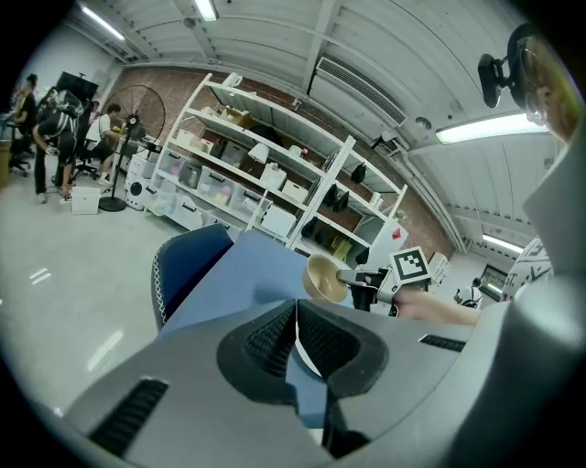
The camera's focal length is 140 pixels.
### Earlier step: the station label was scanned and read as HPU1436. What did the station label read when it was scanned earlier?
It read HPU1436.

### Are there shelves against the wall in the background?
Yes, there are.

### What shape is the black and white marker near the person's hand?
The marker is square.

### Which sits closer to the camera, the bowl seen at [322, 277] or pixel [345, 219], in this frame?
The bowl seen at [322, 277].

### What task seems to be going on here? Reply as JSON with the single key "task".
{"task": "handling a bowl at a table with hand-held grippers"}

